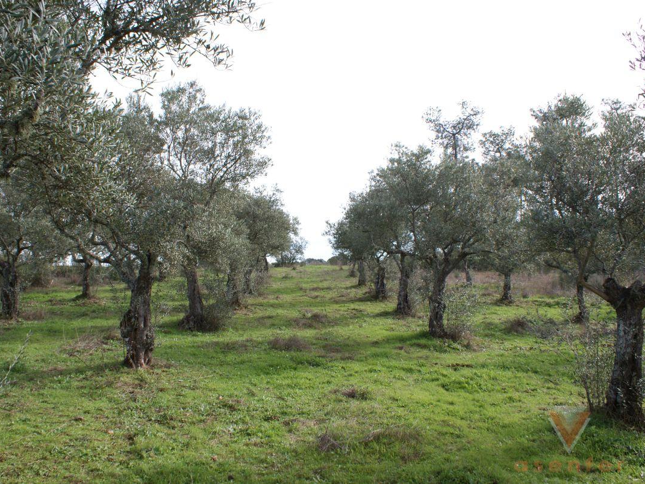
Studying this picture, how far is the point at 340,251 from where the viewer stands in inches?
1366

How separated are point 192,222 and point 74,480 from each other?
337 inches

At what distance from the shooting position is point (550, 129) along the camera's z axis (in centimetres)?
1303

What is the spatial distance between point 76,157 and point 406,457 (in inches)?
309

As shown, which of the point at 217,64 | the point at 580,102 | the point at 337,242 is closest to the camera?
the point at 217,64

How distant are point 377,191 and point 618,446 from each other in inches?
915

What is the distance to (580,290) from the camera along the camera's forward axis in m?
22.9

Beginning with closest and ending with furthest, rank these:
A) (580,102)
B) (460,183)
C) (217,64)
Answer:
(217,64), (460,183), (580,102)

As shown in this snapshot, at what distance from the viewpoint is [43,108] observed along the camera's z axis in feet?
17.9

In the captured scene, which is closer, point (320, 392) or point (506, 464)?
point (506, 464)

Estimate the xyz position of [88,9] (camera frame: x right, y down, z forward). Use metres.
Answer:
(-3.79, -3.77, 6.33)

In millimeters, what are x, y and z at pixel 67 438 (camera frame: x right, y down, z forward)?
(-5303, 4085, 8108)

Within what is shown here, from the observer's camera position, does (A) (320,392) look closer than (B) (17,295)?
Yes

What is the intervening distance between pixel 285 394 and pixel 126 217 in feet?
22.5

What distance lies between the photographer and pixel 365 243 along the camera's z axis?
96.5ft

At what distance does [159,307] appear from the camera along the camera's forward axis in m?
15.8

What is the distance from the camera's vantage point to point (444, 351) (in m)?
17.2

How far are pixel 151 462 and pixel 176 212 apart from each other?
6.88 m

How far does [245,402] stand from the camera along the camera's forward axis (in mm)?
10676

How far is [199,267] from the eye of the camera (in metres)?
18.4

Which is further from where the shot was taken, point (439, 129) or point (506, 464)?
point (439, 129)

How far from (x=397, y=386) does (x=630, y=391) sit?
18.6ft

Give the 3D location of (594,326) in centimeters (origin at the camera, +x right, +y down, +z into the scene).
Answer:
(674, 211, 1007)
